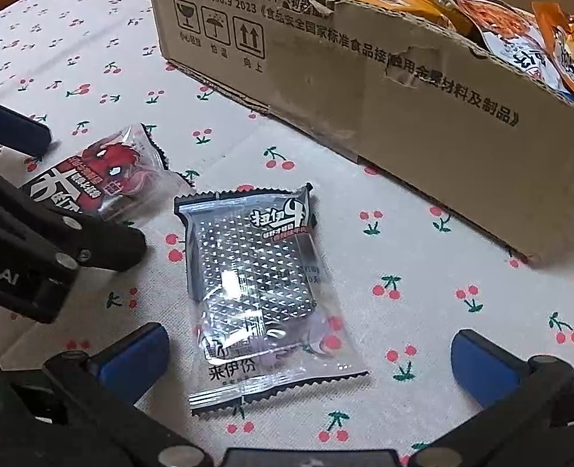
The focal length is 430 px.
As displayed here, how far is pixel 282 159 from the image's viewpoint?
0.208 m

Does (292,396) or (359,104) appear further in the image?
(359,104)

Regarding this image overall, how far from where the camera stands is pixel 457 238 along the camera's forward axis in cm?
17.8

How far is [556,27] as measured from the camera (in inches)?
8.21

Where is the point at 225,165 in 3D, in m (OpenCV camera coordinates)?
(-0.030, -0.033, 0.207)

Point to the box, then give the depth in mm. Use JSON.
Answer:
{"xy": [385, 85], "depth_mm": 160}

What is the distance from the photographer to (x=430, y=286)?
0.165 meters

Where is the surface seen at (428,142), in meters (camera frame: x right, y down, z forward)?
(0.056, -0.036, 0.164)

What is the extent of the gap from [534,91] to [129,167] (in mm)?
166

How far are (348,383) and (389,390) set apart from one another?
1.5cm

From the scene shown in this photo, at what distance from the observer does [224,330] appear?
0.494 feet

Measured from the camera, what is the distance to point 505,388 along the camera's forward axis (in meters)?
0.096

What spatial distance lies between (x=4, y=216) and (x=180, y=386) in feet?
0.269

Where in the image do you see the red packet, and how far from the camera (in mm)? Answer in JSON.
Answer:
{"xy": [108, 180], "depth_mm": 183}

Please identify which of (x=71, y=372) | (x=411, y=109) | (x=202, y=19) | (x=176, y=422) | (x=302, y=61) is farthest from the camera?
(x=202, y=19)

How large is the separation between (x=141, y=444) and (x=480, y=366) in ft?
0.309

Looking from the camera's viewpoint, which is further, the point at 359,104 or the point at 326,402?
the point at 359,104

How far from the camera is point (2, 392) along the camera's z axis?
6.7 cm

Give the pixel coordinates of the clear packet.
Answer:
(260,295)

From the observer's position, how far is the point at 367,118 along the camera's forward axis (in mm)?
179
